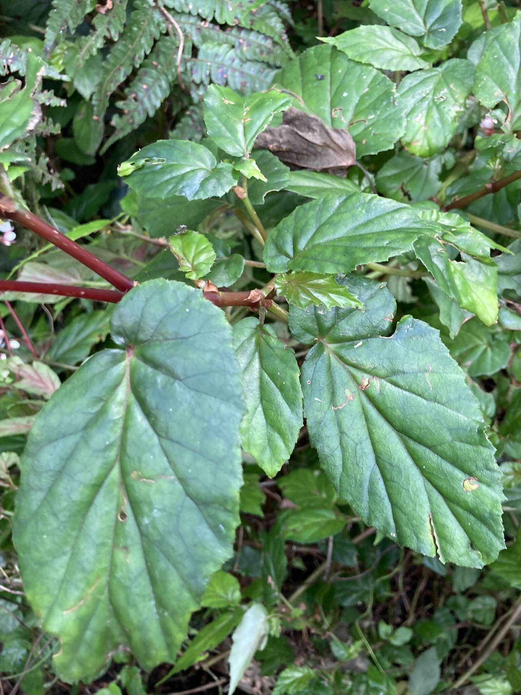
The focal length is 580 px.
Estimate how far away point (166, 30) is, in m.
0.322
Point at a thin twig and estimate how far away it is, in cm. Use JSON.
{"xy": [180, 43], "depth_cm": 31.8}
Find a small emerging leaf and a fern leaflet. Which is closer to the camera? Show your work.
Small emerging leaf: pixel (314, 290), depth ≈ 18.5 cm
Fern leaflet: pixel (147, 88), depth ≈ 32.1 cm
Comparison: 18.5 < 32.1
Closer: small emerging leaf
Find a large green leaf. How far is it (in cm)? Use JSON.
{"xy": [133, 483], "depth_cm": 16.4}
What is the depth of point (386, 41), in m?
0.256
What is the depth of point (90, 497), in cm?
16.5
